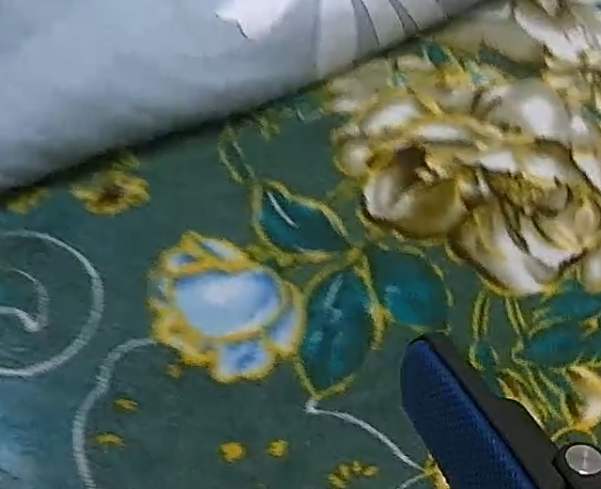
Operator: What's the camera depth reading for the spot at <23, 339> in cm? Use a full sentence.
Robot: Looking through the camera, the spot at <23, 339> is about 26.8 centimetres away.
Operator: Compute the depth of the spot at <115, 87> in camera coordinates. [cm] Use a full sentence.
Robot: Looking through the camera, the spot at <115, 87> is about 30.9 centimetres away.
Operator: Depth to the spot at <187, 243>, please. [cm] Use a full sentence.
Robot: The estimated depth of the spot at <187, 243> from the camera is 30.4 centimetres.
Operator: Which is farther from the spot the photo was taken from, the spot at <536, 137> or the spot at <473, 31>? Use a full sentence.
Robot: Of the spot at <536, 137> and the spot at <473, 31>, the one with the larger depth is the spot at <473, 31>.
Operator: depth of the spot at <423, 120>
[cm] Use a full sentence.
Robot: Relative to the camera, the spot at <423, 120> sits at a depth of 35.2 centimetres.
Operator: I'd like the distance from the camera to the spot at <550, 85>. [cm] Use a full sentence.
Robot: From where the picture was taken, the spot at <550, 85> is about 37.9 centimetres away.
